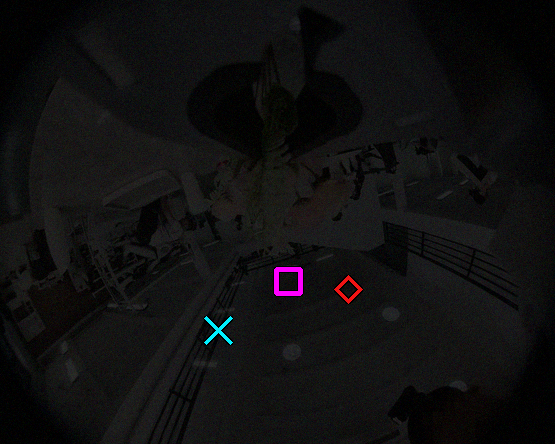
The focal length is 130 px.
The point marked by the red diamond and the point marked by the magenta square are 11.9 ft apart.
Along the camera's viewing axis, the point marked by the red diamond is 18.9 ft out.
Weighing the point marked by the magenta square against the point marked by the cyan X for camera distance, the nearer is the point marked by the cyan X.
